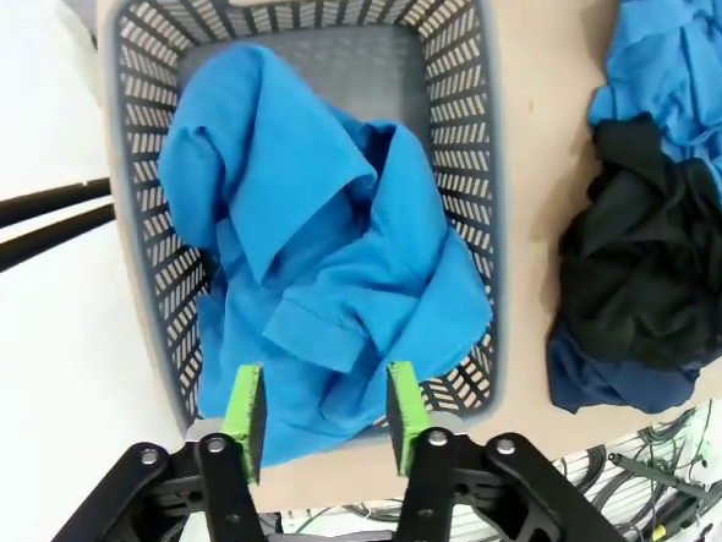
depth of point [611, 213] ~12.8in
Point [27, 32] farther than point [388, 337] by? ~22.1in
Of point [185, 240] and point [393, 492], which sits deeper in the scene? point [393, 492]
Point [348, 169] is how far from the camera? ~8.6in
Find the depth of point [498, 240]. ~10.2in
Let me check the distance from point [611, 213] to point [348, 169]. ~9.3in
